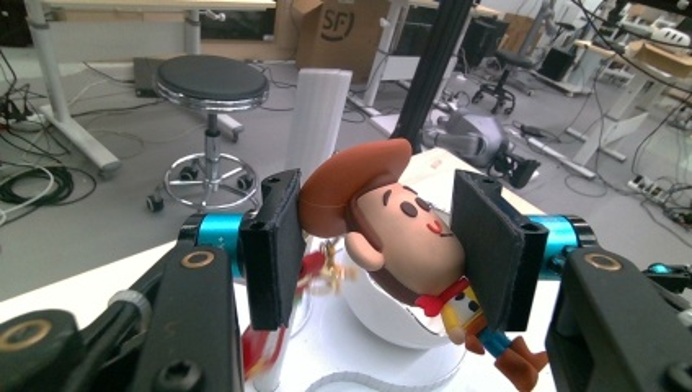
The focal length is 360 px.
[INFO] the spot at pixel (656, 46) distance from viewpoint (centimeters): 201.3
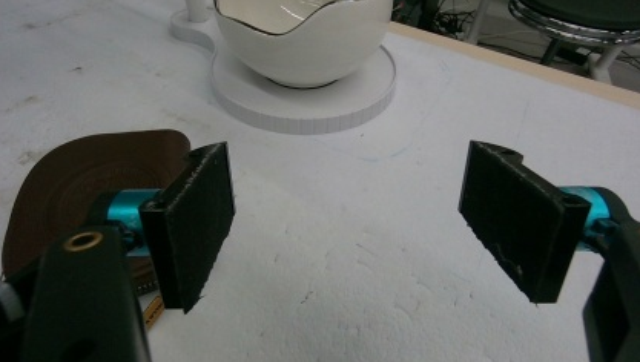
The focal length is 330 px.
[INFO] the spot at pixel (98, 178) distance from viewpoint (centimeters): 18.1
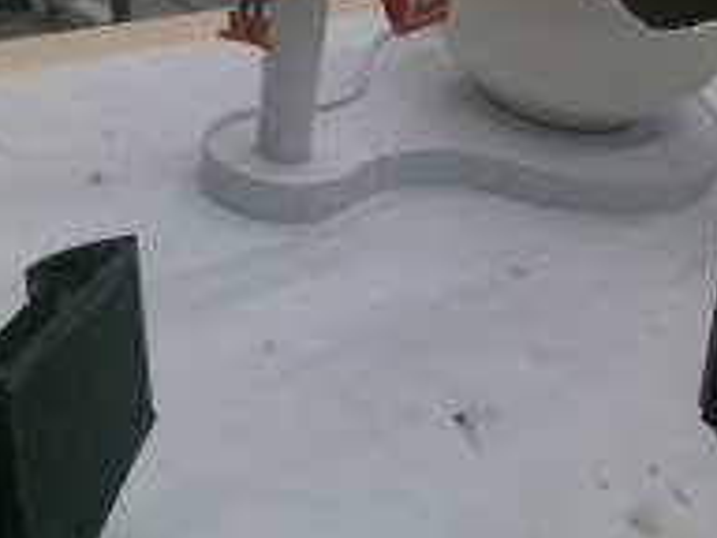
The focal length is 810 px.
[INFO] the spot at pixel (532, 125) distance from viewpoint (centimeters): 34.5
